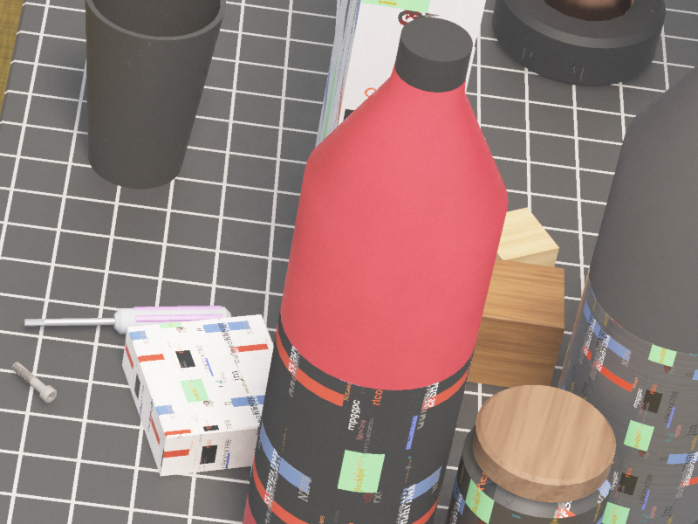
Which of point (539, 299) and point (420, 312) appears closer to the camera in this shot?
point (420, 312)

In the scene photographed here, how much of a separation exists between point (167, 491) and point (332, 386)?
0.582 ft

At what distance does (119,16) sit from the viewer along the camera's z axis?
156.4 centimetres

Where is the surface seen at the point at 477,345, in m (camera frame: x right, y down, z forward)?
(0.066, 0.042, 1.480)

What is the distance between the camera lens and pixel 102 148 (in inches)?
61.57

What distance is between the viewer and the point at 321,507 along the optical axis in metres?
1.304

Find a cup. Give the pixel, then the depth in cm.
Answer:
[146, 84], 152.0 cm

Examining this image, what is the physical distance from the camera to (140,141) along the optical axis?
1549 millimetres

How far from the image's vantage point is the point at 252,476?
1344mm

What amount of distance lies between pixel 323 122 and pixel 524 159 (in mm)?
153

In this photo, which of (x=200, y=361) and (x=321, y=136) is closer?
(x=200, y=361)

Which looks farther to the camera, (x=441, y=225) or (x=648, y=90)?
(x=648, y=90)

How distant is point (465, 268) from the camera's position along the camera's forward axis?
1.221 m

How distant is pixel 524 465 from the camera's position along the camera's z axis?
1.297 meters

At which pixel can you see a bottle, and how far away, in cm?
[381,299], 122.1 cm

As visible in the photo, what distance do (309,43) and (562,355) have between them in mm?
283

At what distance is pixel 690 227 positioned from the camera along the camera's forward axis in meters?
1.257

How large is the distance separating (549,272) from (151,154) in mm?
226

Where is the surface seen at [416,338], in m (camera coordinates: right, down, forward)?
(0.029, 0.032, 1.237)
